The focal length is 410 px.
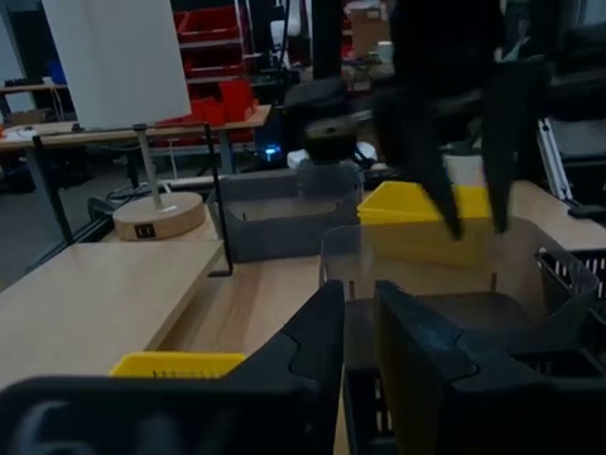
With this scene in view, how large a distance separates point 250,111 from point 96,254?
2109 millimetres

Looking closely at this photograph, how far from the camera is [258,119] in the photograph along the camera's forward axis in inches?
90.94

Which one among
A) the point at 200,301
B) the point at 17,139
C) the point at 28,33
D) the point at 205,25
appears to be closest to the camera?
the point at 200,301

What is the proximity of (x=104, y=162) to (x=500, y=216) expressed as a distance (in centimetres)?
429.3

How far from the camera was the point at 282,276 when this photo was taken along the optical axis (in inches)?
19.44

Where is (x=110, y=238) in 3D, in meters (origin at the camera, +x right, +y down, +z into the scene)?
(-0.290, 0.016, 0.633)

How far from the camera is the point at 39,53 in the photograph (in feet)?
13.224

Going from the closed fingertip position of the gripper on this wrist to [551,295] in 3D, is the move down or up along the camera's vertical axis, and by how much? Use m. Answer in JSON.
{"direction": "down", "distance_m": 0.041}

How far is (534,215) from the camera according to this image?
58.4 centimetres

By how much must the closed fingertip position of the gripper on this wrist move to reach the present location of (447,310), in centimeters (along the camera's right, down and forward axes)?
(12.7, 6.2, 28.7)

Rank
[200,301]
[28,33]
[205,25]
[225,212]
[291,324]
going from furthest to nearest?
[28,33], [205,25], [225,212], [200,301], [291,324]

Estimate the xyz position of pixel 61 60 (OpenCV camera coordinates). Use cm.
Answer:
(-31.9, -22.1, 55.8)

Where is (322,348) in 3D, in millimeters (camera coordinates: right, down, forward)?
(3, 20, 68)

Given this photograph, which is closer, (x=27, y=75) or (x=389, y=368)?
(x=389, y=368)

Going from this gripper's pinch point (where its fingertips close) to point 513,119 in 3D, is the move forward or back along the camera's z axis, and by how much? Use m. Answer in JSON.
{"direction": "forward", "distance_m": 0.092}

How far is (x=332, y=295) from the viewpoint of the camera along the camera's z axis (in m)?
0.093

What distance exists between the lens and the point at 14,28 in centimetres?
392.7

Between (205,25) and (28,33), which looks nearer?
(205,25)

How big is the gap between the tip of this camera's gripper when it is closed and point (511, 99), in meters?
0.155

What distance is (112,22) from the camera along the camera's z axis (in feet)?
1.757

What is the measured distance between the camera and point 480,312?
0.387 meters

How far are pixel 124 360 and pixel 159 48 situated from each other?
467mm

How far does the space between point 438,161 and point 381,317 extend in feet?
0.449

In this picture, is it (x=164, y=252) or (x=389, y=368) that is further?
(x=164, y=252)

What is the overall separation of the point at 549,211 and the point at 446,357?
63.6 cm

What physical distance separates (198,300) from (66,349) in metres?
0.153

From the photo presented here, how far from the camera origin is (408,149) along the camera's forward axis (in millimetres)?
216
